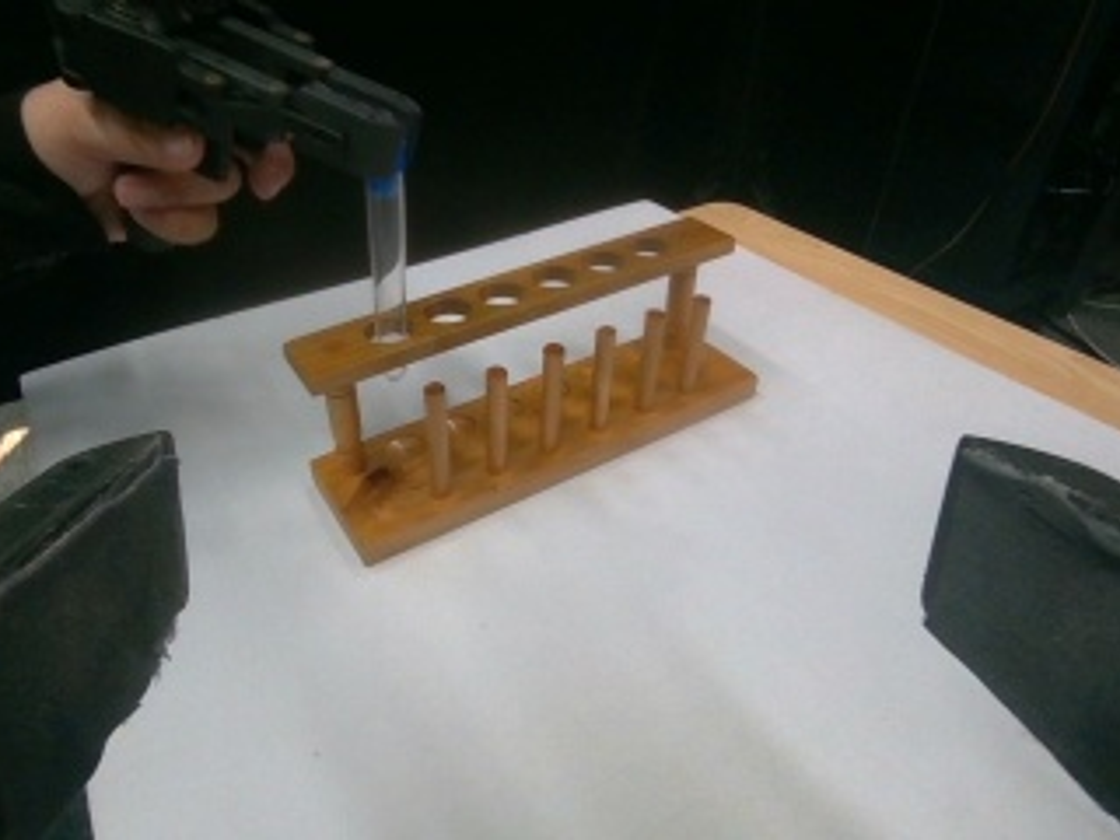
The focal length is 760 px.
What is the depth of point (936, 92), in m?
1.281
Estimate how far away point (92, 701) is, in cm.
7.0
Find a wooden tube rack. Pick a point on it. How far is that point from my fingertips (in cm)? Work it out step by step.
Where the fingertips would meet: pixel (535, 463), depth ≈ 11.2 cm
Wooden tube rack: pixel (446, 467), depth ≈ 34.8 cm
Forward = object depth - fingertip depth = 34.8 - 11.2 = 23.6 cm
Right of the fingertips ≈ -2.2 cm
Down from the fingertips ≈ 1.5 cm
Total distance = √(forward² + right² + down²) = √(23.6² + (-2.2)² + 1.5²) = 23.7 cm
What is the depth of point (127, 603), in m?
0.076
